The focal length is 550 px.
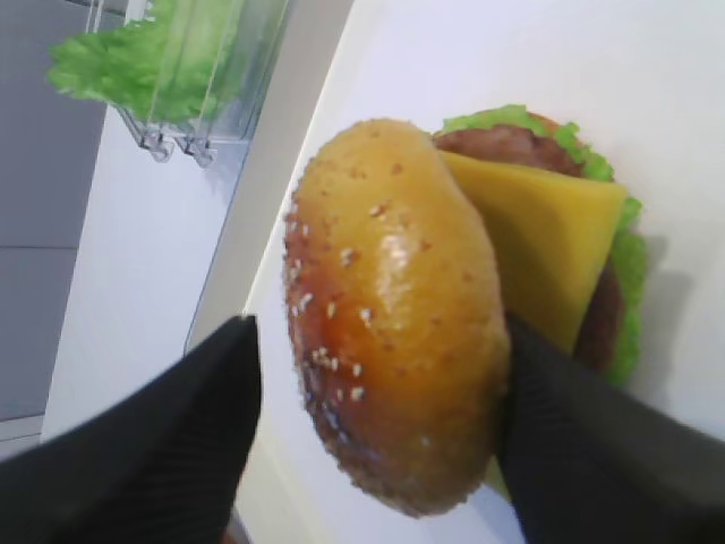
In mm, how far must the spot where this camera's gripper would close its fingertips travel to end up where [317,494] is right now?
183

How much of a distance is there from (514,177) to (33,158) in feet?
2.83

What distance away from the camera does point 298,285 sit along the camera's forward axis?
0.373 feet

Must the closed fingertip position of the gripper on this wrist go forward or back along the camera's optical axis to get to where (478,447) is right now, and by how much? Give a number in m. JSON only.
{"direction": "back", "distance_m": 0.020}

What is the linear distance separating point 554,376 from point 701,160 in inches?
3.88

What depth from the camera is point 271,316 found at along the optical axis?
311mm

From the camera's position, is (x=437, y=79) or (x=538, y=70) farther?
(x=437, y=79)

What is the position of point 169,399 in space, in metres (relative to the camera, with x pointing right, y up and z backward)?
(-0.029, -0.023, -0.082)

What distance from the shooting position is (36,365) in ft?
3.38

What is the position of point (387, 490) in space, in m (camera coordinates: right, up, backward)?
(0.005, -0.047, -0.107)

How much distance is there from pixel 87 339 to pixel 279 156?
39.5 centimetres

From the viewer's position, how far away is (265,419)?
31.3 cm

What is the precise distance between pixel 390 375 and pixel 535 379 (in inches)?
0.93

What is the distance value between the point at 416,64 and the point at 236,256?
14.6cm

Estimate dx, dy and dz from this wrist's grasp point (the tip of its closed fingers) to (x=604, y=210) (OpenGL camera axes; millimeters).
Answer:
(53, 36, -4)

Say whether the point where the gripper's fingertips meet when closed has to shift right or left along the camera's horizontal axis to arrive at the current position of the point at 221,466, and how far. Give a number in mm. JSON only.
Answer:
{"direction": "left", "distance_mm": 25}

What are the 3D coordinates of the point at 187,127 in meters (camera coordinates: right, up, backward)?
(-0.085, 0.057, -0.270)

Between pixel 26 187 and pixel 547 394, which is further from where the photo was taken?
pixel 26 187

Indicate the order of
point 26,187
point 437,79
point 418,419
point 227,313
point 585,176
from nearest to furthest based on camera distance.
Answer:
point 418,419, point 585,176, point 437,79, point 227,313, point 26,187

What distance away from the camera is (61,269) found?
956 mm

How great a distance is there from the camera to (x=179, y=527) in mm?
76

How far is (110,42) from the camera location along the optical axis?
12.54 inches

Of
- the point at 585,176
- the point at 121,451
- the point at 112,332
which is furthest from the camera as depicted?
the point at 112,332

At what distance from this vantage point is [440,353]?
93 millimetres

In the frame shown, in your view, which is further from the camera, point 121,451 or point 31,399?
point 31,399

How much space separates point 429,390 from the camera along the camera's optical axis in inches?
3.68
